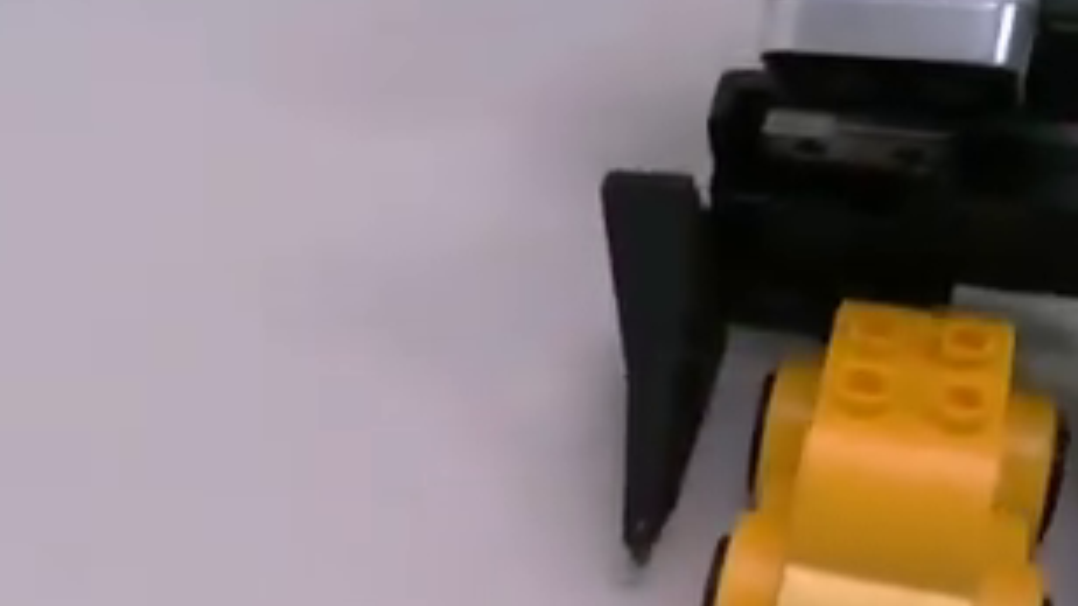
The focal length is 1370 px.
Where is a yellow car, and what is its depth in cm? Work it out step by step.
Pixel: (880, 541)
Edge pixels: (750, 497), (1040, 562)
Size in pixels = sqrt((1040 - 750)**2 + (562 - 497)**2) = 297 px
True size ~ 5.3 cm
Depth = focal length * true size / size in pixels = 1370 * 5.3 / 297 = 24.4 cm
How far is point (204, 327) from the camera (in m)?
0.372
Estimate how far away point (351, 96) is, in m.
0.446
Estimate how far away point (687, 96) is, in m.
0.422
